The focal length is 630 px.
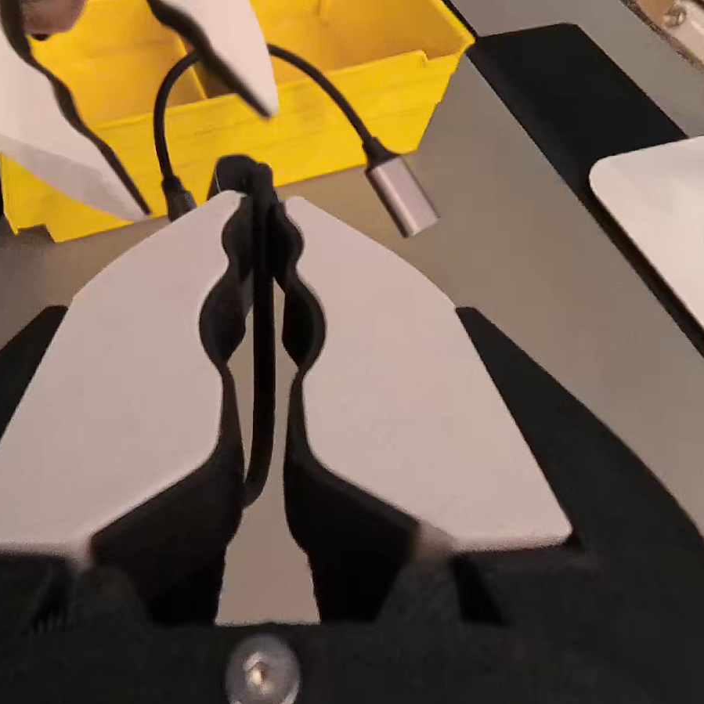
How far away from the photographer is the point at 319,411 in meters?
0.081

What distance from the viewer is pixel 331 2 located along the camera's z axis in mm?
494

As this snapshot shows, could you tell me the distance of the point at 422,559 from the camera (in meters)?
0.070

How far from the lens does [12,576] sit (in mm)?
62

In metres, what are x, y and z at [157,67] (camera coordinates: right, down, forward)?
(-0.161, -0.236, 0.467)

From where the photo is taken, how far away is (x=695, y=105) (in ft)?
1.706

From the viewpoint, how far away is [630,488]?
0.078 metres

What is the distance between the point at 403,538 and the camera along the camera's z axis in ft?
0.233

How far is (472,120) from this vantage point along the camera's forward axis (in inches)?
18.96

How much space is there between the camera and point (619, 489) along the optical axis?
0.254 feet
